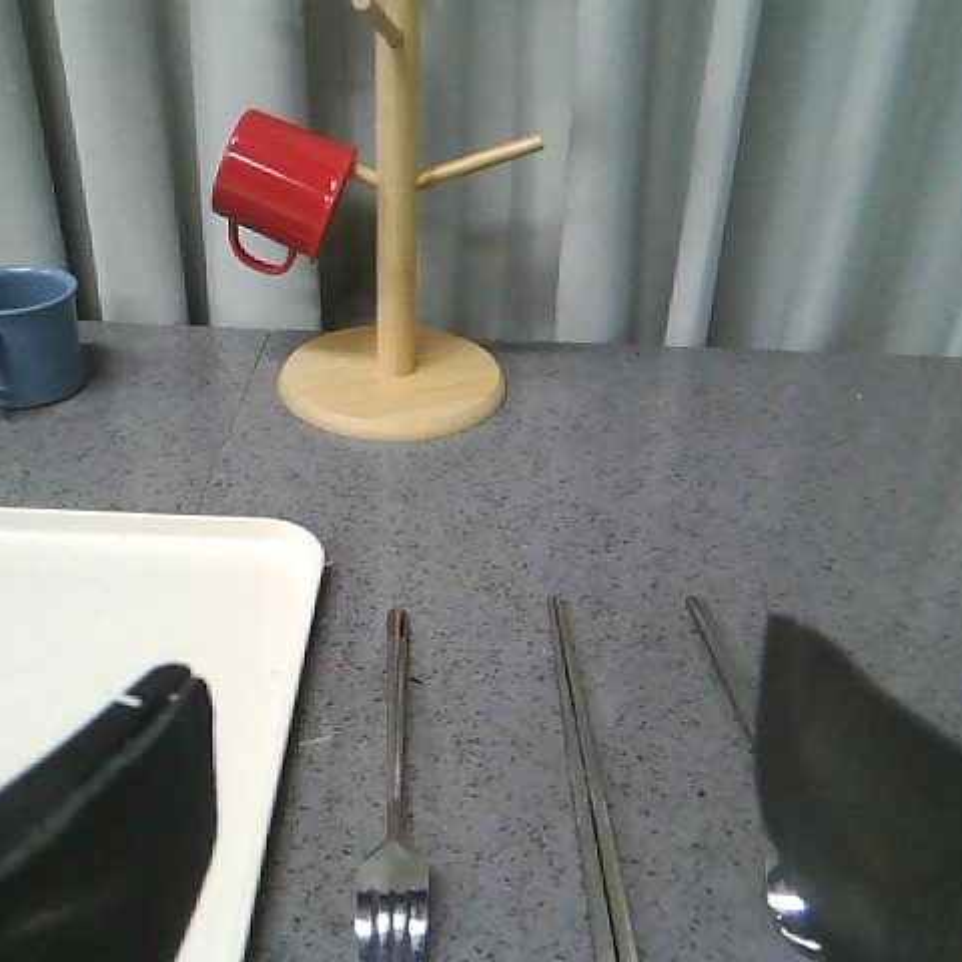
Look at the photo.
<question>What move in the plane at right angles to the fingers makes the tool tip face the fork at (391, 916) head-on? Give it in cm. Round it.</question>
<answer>3 to the left and 19 down</answer>
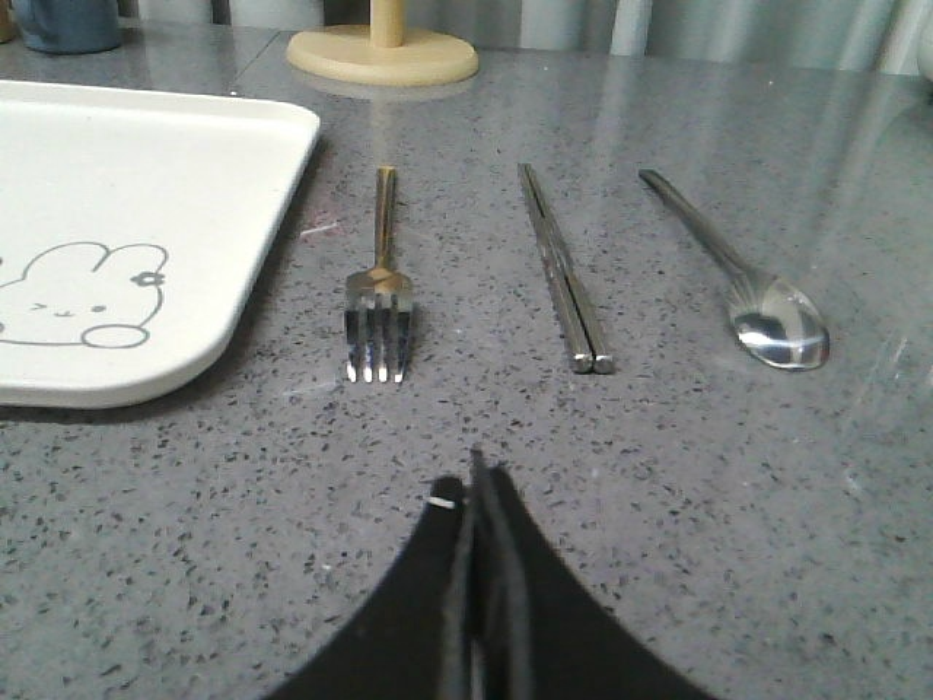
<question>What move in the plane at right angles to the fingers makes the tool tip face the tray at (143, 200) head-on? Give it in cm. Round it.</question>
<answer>15 to the left and 1 up</answer>
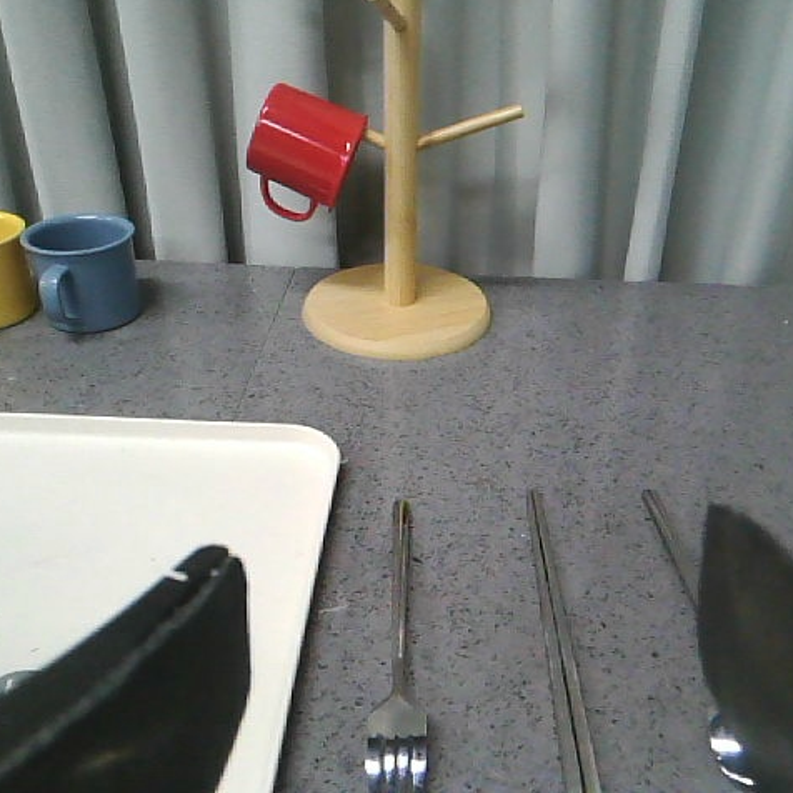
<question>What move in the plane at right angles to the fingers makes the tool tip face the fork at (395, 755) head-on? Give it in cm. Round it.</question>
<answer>3 to the left and 19 down</answer>
